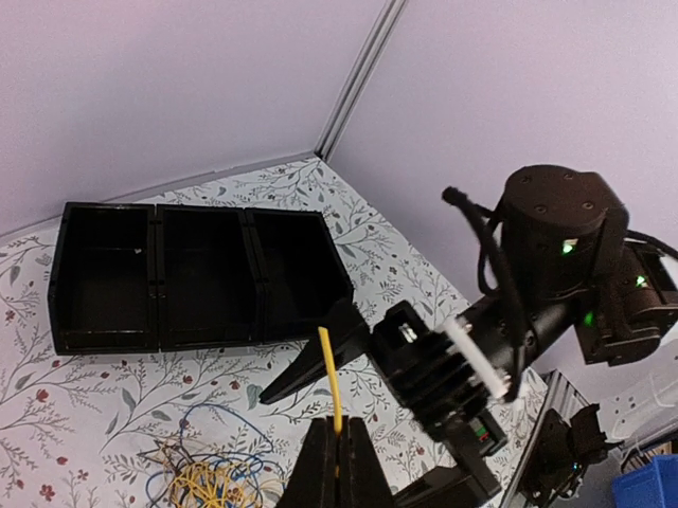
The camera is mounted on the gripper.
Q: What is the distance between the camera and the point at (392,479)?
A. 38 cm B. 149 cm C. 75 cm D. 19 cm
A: A
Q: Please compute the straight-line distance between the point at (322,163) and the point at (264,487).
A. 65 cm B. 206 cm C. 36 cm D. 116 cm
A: A
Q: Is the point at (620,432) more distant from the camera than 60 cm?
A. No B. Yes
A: A
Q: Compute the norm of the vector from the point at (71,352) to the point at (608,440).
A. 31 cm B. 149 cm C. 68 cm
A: C
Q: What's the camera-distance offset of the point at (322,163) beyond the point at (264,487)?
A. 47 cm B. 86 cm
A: A
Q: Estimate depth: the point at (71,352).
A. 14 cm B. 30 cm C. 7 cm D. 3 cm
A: B
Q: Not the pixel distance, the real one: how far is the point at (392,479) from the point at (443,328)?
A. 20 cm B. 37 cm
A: B
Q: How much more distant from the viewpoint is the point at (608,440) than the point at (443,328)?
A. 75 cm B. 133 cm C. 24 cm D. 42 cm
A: C
